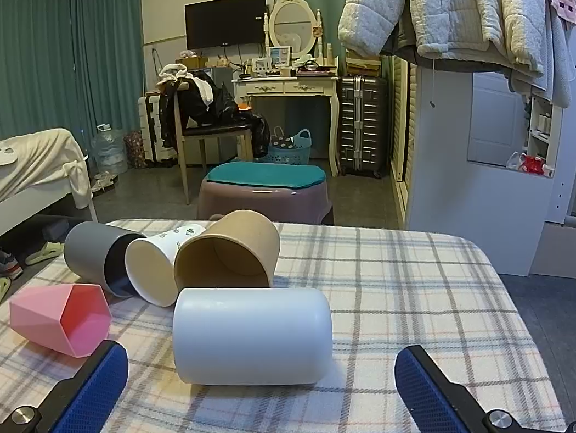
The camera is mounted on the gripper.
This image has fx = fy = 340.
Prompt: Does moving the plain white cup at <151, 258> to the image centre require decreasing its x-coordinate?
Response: No.

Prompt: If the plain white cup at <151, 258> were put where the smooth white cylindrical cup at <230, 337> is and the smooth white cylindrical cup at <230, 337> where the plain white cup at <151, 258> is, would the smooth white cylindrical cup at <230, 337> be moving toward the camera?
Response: No.

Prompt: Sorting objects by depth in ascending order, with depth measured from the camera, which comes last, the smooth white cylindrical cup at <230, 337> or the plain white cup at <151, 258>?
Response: The plain white cup.

